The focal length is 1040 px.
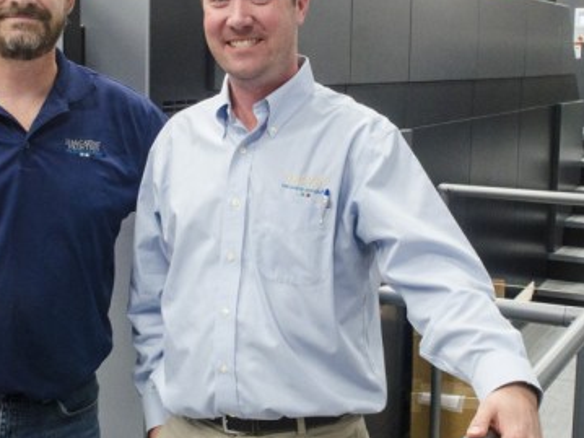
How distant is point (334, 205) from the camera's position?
5.65 ft

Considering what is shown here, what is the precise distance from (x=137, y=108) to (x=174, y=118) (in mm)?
191

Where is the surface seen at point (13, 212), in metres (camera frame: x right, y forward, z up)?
(-0.49, 1.82, 0.01)

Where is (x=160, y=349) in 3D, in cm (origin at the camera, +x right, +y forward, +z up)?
(-24, 193, -24)

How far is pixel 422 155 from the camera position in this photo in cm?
437

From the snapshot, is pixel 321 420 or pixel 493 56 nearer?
pixel 321 420

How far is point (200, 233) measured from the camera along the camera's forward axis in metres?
1.77

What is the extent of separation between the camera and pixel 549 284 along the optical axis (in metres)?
6.81

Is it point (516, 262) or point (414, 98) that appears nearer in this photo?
point (414, 98)

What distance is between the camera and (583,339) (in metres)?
2.07

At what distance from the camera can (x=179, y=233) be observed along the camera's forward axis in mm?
1785

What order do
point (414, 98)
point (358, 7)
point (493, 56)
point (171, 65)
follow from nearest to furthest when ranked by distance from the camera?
point (171, 65), point (358, 7), point (414, 98), point (493, 56)

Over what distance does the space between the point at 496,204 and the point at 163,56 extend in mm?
3390

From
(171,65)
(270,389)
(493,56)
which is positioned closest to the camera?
(270,389)

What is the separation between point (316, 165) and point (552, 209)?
5.50 metres

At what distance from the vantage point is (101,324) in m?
1.99

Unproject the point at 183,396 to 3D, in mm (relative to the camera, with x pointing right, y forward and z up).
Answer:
(-185, 1762, -301)

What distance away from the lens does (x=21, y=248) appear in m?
1.83

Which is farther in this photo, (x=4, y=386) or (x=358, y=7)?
(x=358, y=7)

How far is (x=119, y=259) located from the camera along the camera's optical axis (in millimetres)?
2612

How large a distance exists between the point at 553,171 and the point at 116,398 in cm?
556

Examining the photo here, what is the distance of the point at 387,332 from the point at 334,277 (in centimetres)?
228

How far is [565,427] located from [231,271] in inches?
126
